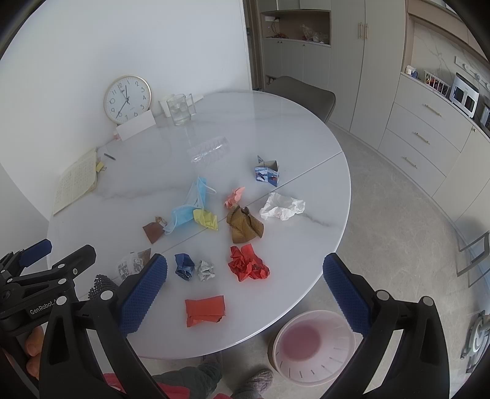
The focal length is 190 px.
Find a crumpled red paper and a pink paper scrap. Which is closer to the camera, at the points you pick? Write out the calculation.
Crumpled red paper: at (248, 263), depth ≈ 31.7 cm
Pink paper scrap: at (234, 196), depth ≈ 43.6 cm
Depths: 31.7 < 43.6
Closer: crumpled red paper
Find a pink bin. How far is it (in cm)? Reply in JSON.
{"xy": [314, 345], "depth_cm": 50.8}
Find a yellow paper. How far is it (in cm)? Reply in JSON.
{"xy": [206, 218], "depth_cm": 41.3}
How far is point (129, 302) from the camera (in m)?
0.067
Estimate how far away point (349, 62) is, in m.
1.258
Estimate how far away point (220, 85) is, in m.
0.961
